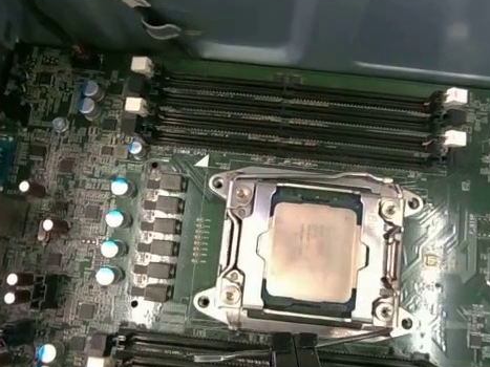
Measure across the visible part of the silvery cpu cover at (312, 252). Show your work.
Real span: about 8.1 cm
Edges: (221, 245), (398, 259)
Apparent span = sqrt((398 - 221)^2 + (259 - 245)^2) = 178 px
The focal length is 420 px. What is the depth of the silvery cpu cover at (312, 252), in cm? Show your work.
Distance = focal length * real span / apparent span = 420 * 8.1 / 178 = 19.1 cm
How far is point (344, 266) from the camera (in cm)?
18.7
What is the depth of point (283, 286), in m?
0.186
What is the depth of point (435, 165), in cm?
19.7
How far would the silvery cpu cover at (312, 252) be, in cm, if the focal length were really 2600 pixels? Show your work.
Distance = focal length * real span / apparent span = 2600 * 8.1 / 178 = 118.3 cm
